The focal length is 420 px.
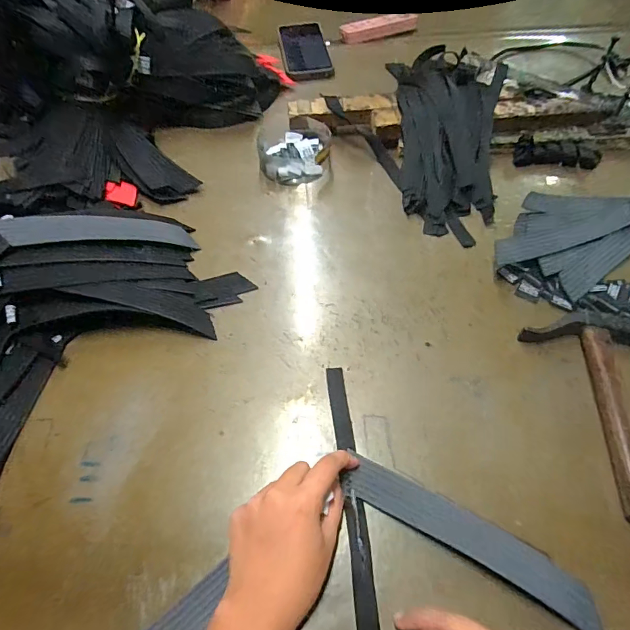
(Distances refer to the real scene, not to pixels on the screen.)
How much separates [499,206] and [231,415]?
1.328 feet

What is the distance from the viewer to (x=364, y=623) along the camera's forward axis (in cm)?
30.1

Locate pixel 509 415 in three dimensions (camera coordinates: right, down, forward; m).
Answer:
(0.180, 0.093, 0.388)

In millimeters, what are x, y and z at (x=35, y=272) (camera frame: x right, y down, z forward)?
(-287, -43, 430)

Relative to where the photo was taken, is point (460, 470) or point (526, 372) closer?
point (460, 470)

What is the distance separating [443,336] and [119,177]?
457mm

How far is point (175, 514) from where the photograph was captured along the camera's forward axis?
35.5cm

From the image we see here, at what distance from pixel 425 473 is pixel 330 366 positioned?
0.129 meters

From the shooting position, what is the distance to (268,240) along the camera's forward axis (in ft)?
1.673

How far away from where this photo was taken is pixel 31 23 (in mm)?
480

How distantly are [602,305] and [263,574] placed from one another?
0.414 metres

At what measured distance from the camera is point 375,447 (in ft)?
1.212

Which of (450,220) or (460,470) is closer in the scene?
(460,470)

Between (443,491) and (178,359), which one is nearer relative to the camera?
(443,491)

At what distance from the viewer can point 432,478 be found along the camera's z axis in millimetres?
354

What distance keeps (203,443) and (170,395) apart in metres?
0.062

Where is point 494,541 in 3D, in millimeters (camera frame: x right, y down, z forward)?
(140, 177, 327)

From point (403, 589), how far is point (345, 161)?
499mm

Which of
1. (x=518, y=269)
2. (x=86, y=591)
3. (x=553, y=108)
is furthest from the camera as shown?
(x=553, y=108)

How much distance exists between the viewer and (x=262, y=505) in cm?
30.0

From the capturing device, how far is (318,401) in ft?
1.302

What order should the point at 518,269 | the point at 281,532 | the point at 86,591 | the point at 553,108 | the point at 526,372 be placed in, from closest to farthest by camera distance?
1. the point at 281,532
2. the point at 86,591
3. the point at 526,372
4. the point at 518,269
5. the point at 553,108

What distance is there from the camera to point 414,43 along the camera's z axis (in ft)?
3.033
